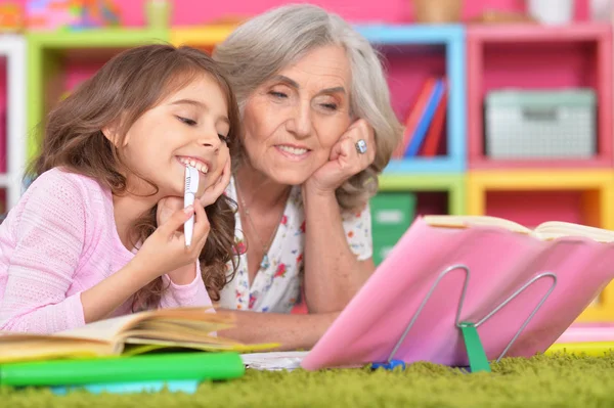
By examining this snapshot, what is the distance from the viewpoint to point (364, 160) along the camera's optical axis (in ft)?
5.48

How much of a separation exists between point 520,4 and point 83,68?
177 cm

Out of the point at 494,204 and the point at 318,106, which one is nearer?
the point at 318,106

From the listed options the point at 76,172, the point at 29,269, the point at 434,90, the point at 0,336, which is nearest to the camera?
the point at 0,336

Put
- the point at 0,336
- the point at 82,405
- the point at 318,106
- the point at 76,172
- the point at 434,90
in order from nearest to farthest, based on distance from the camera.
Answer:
the point at 82,405 < the point at 0,336 < the point at 76,172 < the point at 318,106 < the point at 434,90

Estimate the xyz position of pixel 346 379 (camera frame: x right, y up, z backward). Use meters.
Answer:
(0.03, -0.15, -0.69)

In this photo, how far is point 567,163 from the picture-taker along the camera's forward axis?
2879 millimetres

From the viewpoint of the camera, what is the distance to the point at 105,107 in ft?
3.93

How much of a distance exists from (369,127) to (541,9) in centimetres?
165

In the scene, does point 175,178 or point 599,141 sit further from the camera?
point 599,141

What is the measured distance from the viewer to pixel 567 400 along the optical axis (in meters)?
0.62

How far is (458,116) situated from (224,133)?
1800mm

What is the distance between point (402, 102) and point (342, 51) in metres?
1.62

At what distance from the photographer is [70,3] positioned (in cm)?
296

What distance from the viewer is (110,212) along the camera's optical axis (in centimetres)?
117

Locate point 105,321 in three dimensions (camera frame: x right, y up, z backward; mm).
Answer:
(-184, -107, -747)

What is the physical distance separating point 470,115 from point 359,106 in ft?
4.29

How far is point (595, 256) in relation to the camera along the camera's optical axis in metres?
0.84

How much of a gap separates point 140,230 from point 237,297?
0.50 meters

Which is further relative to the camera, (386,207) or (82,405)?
(386,207)

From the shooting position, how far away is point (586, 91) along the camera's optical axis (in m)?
2.91

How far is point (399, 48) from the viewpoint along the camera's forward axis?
120 inches

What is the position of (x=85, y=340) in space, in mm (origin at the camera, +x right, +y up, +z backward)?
(-190, -116, -700)
